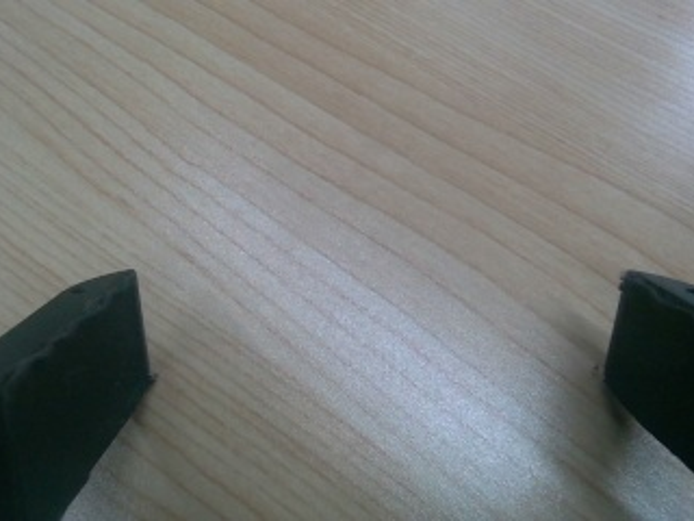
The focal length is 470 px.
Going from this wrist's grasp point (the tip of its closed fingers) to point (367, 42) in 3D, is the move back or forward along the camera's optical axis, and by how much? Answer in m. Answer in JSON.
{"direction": "forward", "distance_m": 0.026}

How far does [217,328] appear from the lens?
100mm

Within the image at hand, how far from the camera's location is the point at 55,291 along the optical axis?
102 millimetres

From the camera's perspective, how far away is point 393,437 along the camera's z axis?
0.091 meters

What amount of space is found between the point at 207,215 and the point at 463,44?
90mm

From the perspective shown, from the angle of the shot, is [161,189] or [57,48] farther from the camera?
[57,48]

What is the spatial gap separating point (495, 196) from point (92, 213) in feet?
0.320

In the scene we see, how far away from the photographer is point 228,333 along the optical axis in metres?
0.099

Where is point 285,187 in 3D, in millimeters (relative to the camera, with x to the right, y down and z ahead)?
(-15, -18, 115)

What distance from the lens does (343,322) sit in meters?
0.101

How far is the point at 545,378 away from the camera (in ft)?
0.317

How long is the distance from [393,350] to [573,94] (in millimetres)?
90

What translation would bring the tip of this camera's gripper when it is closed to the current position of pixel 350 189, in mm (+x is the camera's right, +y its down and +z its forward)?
(-5, -24, 3)

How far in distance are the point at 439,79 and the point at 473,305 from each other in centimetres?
6.7

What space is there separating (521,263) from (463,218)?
0.055 ft

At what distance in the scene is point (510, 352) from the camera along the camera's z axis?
0.325 feet

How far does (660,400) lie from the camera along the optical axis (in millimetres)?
75

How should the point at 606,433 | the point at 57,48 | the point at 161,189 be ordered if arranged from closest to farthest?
the point at 606,433 → the point at 161,189 → the point at 57,48

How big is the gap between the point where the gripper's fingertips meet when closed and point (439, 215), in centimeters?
2.4

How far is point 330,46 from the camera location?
0.138 m

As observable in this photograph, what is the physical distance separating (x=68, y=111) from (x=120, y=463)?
9.3cm

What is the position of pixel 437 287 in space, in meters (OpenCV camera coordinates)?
(0.020, 0.006, 0.105)

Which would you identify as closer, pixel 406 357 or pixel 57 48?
pixel 406 357

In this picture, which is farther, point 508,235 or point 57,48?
point 57,48

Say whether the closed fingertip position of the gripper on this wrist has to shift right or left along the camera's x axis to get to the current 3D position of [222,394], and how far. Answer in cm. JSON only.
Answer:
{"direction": "left", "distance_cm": 3.1}

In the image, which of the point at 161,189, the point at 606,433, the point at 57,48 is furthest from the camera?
the point at 57,48

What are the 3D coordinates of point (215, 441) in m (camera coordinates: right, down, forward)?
(-0.025, 0.035, 0.090)
